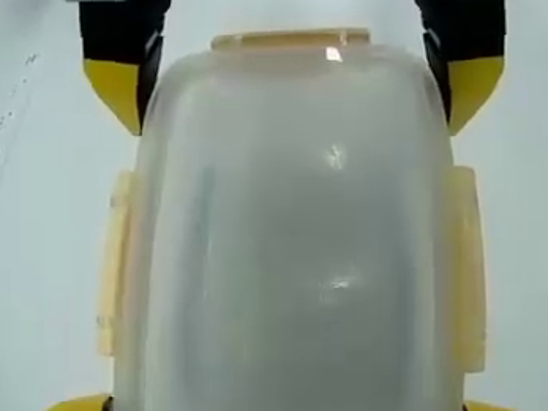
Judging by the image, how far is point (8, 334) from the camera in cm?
17.9

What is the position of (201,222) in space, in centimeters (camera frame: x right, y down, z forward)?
(-2.5, 0.5, 11.4)

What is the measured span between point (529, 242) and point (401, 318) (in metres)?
0.119

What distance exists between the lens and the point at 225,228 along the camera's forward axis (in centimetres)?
11.2

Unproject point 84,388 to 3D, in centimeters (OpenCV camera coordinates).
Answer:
(-11.9, 10.6, 15.9)

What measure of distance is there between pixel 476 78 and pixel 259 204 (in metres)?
0.083

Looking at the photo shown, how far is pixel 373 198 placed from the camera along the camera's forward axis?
0.355 feet

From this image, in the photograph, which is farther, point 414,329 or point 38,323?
point 38,323

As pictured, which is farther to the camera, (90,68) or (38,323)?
(38,323)

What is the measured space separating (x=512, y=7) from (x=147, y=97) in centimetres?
32.0

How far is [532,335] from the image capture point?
0.429 ft

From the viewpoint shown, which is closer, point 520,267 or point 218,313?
point 218,313

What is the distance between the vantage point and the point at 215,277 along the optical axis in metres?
0.107

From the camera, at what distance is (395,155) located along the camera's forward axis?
11.2 cm

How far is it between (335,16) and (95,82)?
0.191 meters

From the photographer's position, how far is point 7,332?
0.590 ft

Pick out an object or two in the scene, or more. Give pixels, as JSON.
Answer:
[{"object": "clear plastic container", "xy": [291, 285]}]

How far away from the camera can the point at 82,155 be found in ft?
0.698
